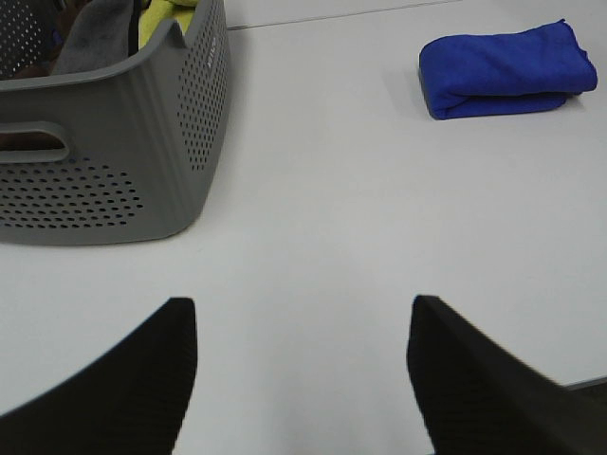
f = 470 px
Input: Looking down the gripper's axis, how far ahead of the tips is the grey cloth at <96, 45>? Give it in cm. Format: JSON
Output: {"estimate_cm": 38.6}
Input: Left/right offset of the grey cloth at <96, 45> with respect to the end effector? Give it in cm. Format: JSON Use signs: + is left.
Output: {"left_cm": 19.4}
